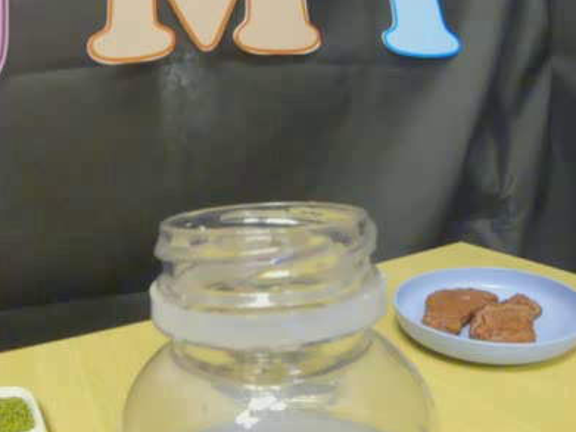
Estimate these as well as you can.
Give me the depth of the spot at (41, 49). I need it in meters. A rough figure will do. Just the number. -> 0.50
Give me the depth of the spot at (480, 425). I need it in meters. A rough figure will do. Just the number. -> 0.29
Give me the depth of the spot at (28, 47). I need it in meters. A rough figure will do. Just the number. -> 0.49
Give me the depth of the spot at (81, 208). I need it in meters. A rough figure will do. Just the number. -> 0.56
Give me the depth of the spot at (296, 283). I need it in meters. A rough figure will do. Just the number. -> 0.08
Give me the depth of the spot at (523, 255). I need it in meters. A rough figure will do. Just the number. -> 0.99
